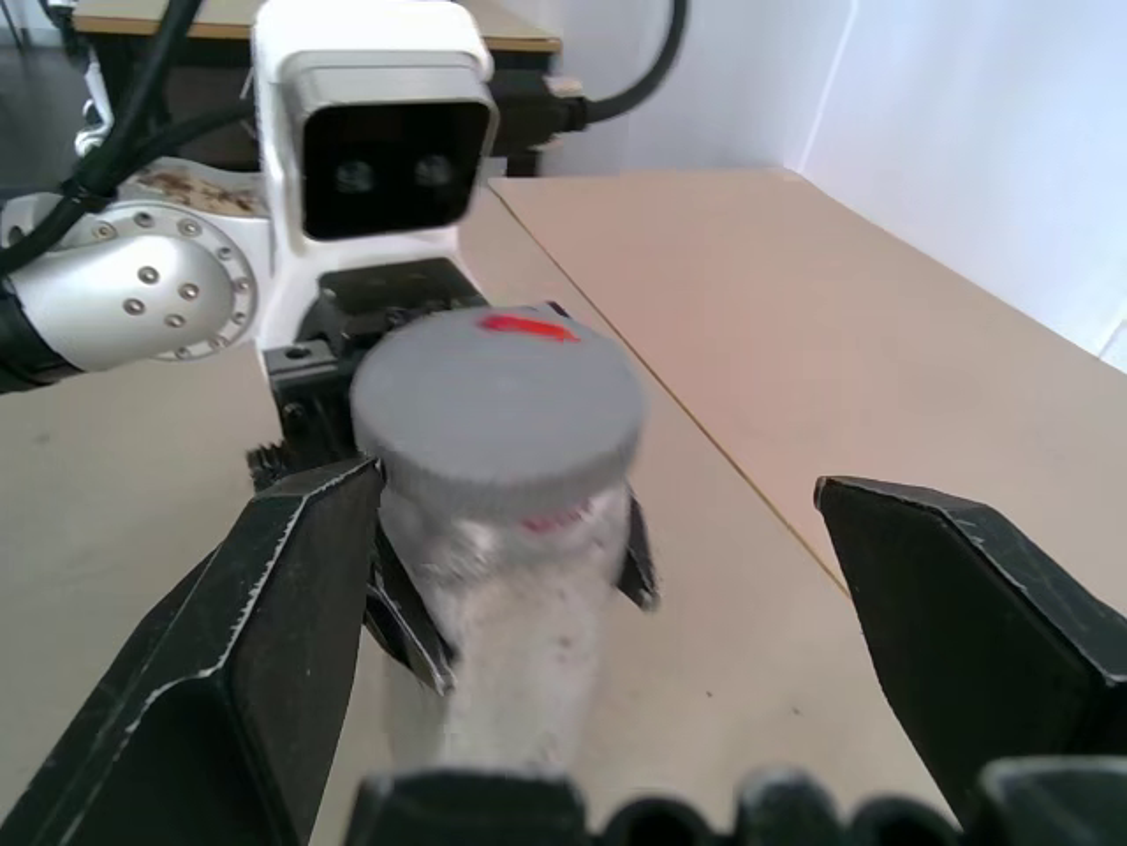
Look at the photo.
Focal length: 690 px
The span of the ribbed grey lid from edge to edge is 5 cm.
